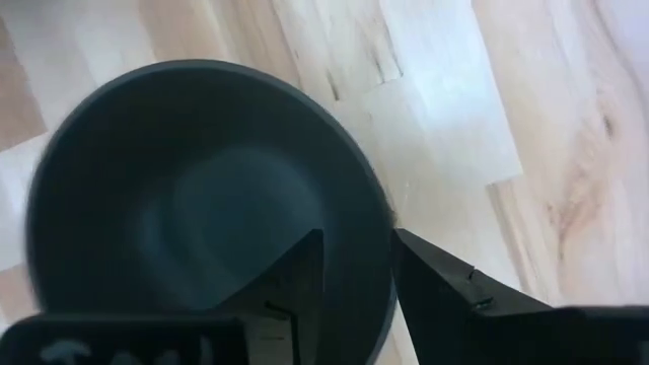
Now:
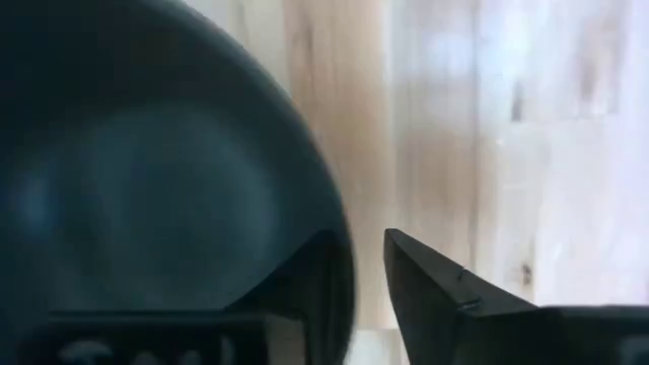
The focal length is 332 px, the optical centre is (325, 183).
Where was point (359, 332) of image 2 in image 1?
hidden
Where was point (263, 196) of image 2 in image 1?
[172, 202]
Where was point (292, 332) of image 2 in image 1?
on the gripper
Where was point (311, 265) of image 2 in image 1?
on the gripper
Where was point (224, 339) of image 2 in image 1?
on the gripper
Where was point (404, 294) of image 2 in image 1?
on the gripper
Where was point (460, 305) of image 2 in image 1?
on the gripper
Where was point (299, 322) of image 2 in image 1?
on the gripper
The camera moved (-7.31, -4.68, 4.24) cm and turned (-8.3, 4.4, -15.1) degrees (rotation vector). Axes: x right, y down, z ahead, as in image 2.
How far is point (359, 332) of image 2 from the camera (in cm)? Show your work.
Same point in image 1: hidden, so can't triangulate
Depth by eye ≈ 16.1 cm
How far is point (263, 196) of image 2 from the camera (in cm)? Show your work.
Same point in image 1: (172, 202)
Lens distortion: small
With the camera's turn undone = (172, 202) rotated by (8.3, -4.4, 15.1) degrees = (145, 108)
Shift in x = 145 - 263 = -118 px
Pixels from centre = 145 - 325 = -180 px
Depth = (focal length * move right - pixels from centre * move ahead) / shift = (332 * (-7.31) - (-180) * 4.24) / (-118) = (-2426.92 - (-763.2)) / (-118) = -1663.72 / (-118) = 14.1 cm
